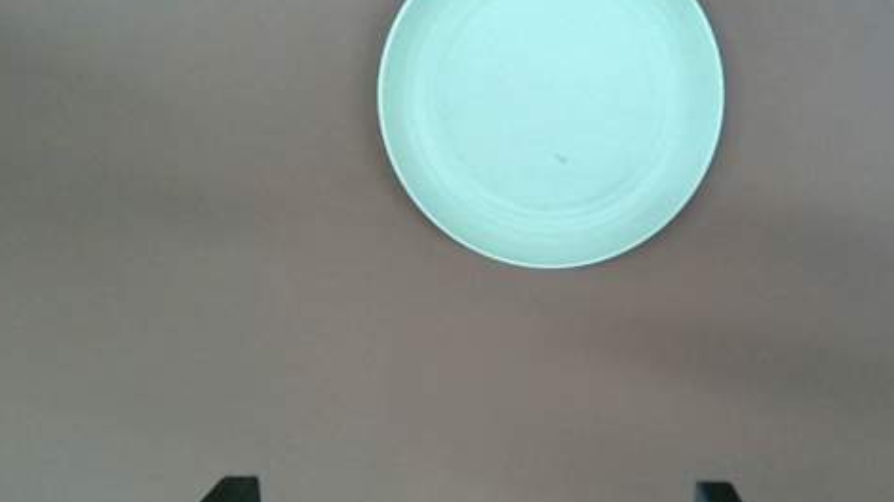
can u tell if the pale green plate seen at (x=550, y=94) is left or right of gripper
right

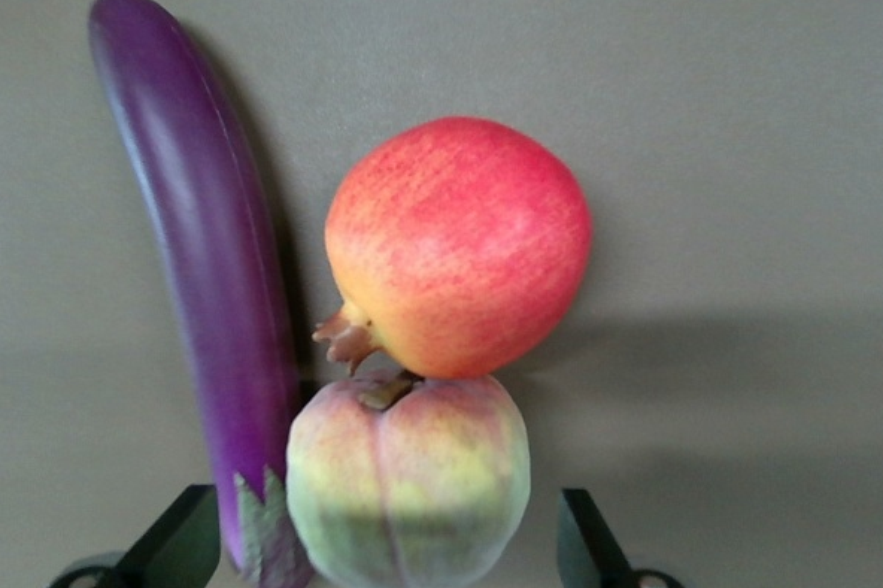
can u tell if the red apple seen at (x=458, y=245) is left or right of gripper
right

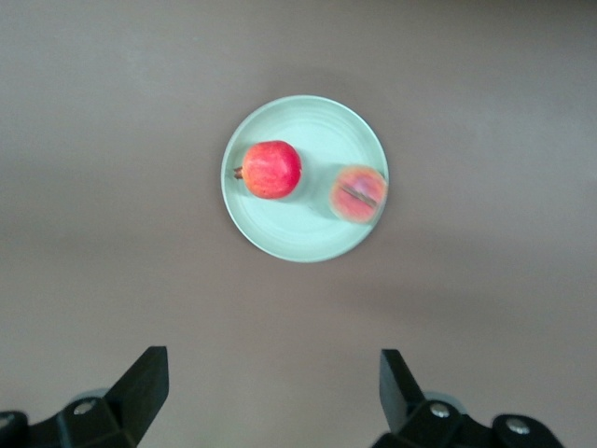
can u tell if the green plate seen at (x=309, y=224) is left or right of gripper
right

